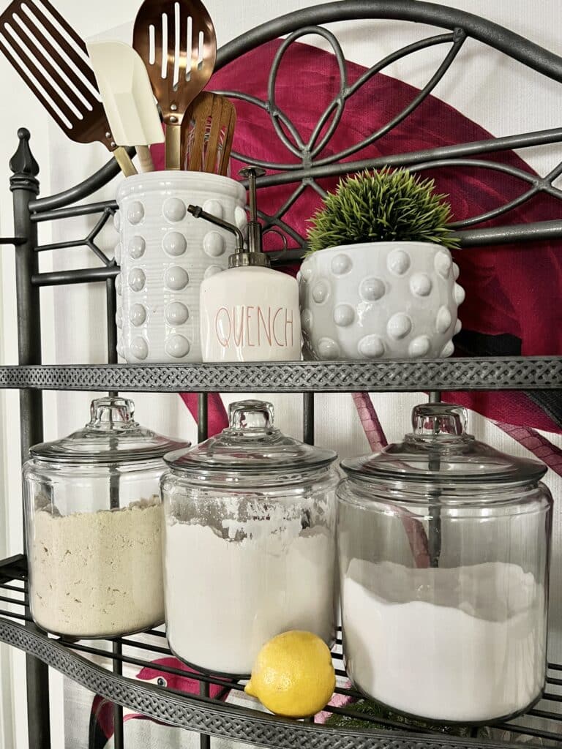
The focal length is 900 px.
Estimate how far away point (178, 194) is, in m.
0.79
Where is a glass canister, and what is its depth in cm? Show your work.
Location: (445, 573)
Edges: (432, 405), (456, 722)
Apparent span = sqrt((456 - 432)^2 + (722 - 405)^2) = 318 px
Real span ≈ 24.5 cm
Depth = focal length * real span / apparent span = 900 * 24.5 / 318 = 69.3 cm
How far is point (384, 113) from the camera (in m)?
0.93
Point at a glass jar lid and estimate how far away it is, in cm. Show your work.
Location: (443, 454)
Edges: (342, 461), (544, 466)
Apparent span = sqrt((544 - 342)^2 + (466 - 461)^2) = 202 px
Real span ≈ 16.2 cm
Depth = focal length * real span / apparent span = 900 * 16.2 / 202 = 72.2 cm
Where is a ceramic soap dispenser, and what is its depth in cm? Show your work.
Location: (249, 300)
Edges: (241, 172), (255, 360)
Apparent span = sqrt((255 - 241)^2 + (360 - 172)^2) = 189 px
Real span ≈ 15.5 cm
Depth = focal length * real span / apparent span = 900 * 15.5 / 189 = 73.8 cm
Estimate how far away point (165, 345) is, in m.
0.79
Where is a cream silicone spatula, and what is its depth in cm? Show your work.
Location: (126, 96)
Edges: (105, 41), (152, 168)
Apparent span = sqrt((152 - 105)^2 + (168 - 41)^2) = 135 px
Real span ≈ 12.1 cm
Depth = focal length * real span / apparent span = 900 * 12.1 / 135 = 80.7 cm
